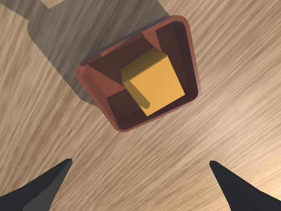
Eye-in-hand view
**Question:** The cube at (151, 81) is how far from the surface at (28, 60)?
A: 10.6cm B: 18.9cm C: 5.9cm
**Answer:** A: 10.6cm

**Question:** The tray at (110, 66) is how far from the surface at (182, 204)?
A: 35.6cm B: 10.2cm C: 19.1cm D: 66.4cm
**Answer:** A: 35.6cm

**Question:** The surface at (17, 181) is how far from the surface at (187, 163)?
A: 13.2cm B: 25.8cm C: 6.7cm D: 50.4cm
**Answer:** B: 25.8cm

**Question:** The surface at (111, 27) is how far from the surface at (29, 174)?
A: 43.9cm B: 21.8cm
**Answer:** B: 21.8cm

